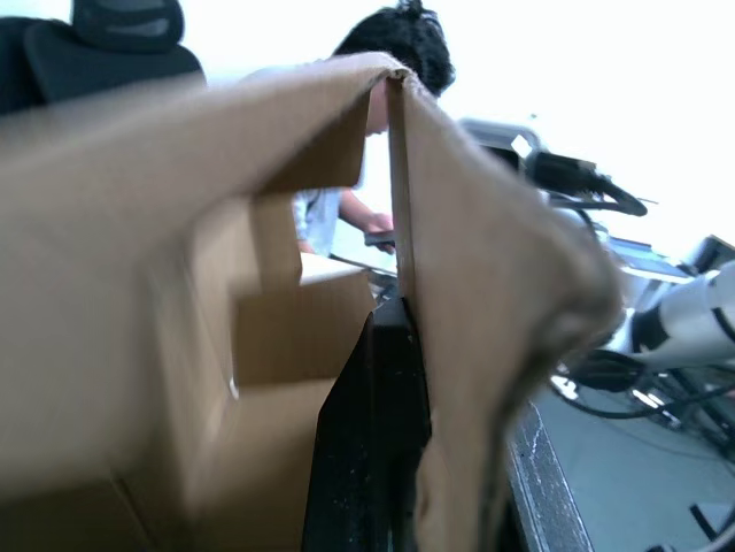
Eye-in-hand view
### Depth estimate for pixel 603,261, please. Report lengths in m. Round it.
Approximately 0.05 meters

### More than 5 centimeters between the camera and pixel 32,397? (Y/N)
Y

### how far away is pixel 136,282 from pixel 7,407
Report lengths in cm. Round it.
Approximately 3 centimeters

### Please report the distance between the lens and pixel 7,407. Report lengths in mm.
Approximately 71 millimeters

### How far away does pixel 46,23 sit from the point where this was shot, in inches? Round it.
Approximately 32 inches

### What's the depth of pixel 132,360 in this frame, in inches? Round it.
Approximately 3 inches

